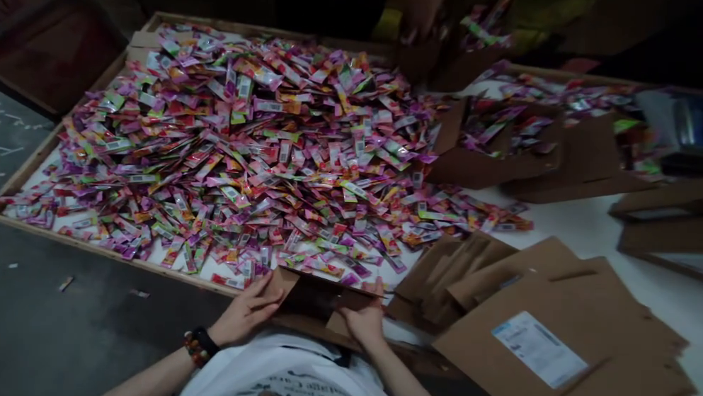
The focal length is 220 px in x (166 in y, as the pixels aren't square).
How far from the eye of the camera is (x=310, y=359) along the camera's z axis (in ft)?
0.851

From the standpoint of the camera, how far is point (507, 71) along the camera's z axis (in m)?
1.001

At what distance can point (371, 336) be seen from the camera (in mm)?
361

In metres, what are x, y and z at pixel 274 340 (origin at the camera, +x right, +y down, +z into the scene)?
(-0.113, 0.295, 0.304)

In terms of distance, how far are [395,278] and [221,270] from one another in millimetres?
476

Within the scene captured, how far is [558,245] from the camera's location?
56.0cm

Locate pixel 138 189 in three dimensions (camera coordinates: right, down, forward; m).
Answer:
(-0.563, -0.040, 0.451)

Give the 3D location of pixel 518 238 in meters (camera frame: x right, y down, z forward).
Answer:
(0.441, 0.160, 0.828)

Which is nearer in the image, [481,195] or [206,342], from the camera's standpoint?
[206,342]

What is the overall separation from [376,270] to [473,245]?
22.7 cm

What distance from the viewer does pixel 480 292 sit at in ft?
1.567

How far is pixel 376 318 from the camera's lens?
1.280ft

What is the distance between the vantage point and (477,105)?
0.688 m

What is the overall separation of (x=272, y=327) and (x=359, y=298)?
0.581 ft

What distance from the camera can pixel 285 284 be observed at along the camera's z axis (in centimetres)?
36.7

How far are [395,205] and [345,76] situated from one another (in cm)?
43.7

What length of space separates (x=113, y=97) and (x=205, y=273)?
24.79 inches

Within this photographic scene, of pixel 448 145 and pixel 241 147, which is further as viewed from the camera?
pixel 448 145

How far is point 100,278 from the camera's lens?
2.688 feet

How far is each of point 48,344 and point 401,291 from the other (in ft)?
6.307

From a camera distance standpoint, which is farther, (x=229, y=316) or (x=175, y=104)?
(x=175, y=104)
